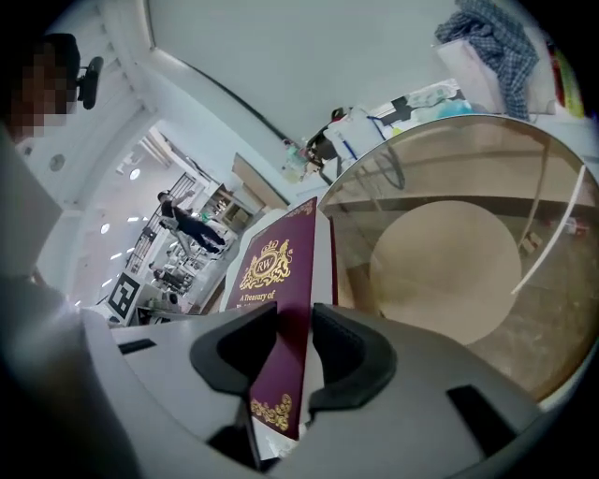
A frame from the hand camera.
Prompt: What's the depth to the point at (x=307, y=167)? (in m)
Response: Approx. 0.960 m.

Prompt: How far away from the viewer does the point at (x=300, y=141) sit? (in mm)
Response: Approx. 1013 mm.

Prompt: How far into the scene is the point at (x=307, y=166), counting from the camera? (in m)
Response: Approx. 0.956 m.

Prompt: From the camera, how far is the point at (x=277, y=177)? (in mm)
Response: Approx. 1241 mm.

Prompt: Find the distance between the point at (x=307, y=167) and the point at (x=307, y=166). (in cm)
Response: Approx. 0.7 cm.

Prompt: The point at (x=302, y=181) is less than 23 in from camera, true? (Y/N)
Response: N.

